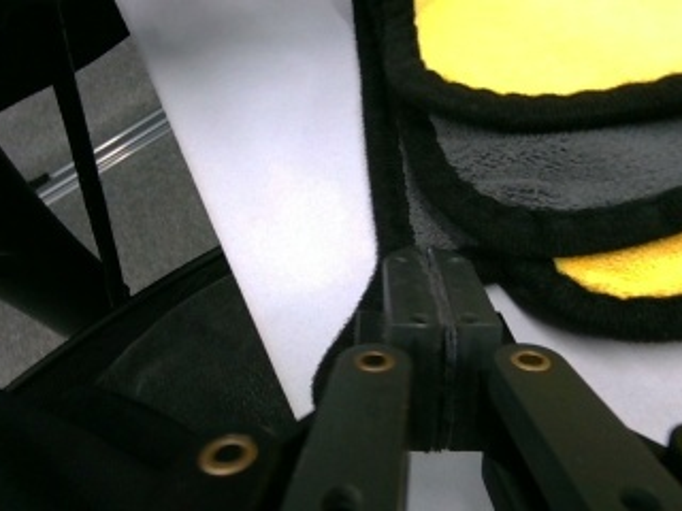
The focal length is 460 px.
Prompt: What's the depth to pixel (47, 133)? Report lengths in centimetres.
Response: 113.9 cm.

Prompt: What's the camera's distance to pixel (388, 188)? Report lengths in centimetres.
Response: 13.2 cm.

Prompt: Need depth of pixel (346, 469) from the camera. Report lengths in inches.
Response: 1.9 in.

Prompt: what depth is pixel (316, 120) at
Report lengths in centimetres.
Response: 15.4 cm.

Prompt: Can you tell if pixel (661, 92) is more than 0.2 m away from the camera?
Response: No.

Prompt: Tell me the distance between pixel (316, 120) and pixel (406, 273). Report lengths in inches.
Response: 3.4 in.

